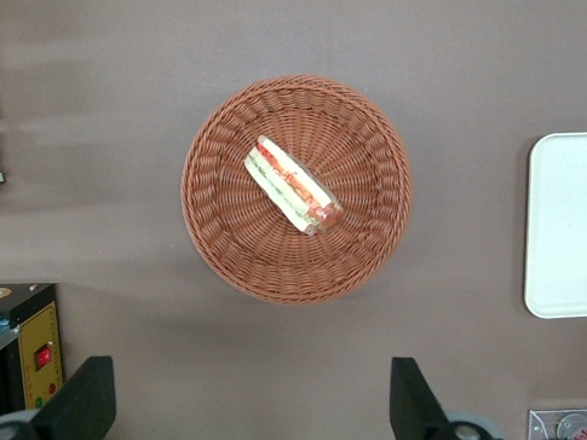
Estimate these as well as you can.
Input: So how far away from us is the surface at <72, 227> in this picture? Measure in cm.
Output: 62.3
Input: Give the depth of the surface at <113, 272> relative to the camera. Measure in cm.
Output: 63.5
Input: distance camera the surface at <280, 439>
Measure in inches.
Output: 26.7
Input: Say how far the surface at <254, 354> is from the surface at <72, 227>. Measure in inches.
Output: 11.9
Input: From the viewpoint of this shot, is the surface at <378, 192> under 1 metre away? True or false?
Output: True
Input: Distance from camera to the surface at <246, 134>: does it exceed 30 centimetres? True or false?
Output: True
